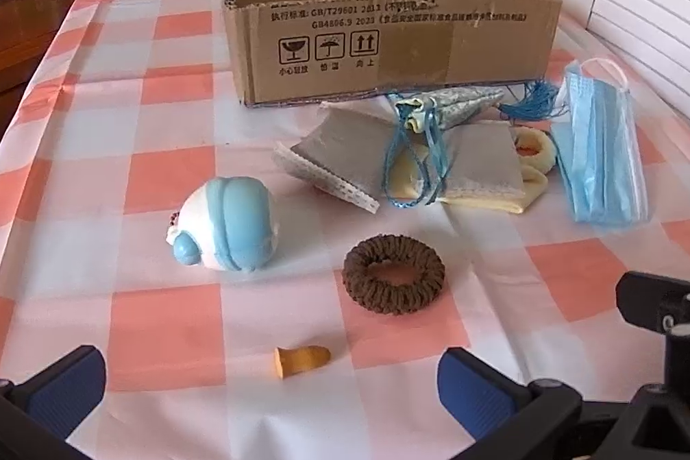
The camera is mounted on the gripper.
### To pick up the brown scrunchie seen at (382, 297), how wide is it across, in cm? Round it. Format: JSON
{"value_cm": 5}

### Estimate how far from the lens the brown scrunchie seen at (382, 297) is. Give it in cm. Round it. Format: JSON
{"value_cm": 23}

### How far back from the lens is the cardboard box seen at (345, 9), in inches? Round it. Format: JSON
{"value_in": 12}

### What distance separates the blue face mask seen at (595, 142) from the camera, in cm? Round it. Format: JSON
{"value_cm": 25}

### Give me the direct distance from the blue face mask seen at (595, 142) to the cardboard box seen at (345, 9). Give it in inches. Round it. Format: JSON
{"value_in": 7}

